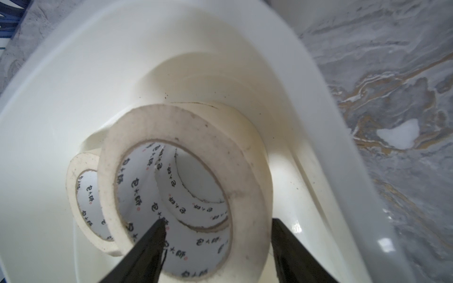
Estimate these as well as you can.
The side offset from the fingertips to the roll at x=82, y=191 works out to 161mm to the left.
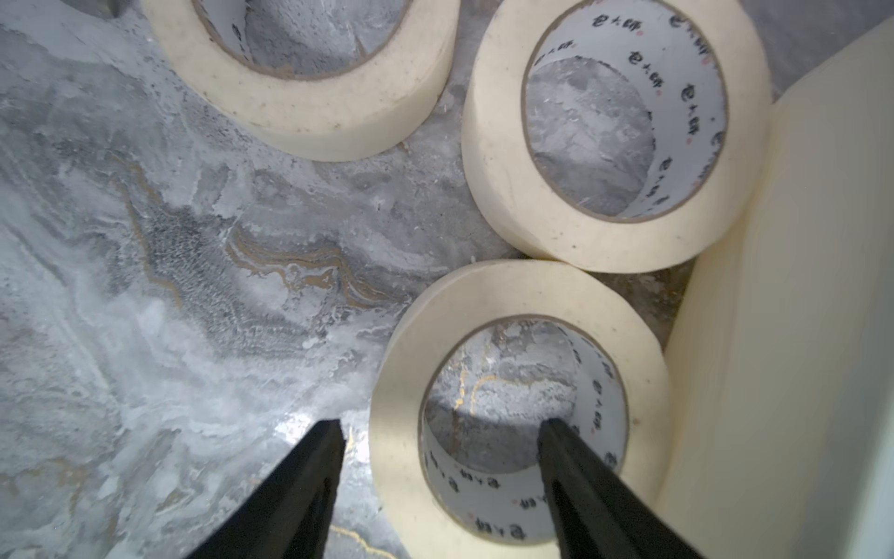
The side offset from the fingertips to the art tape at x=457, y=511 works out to 7mm to the right.
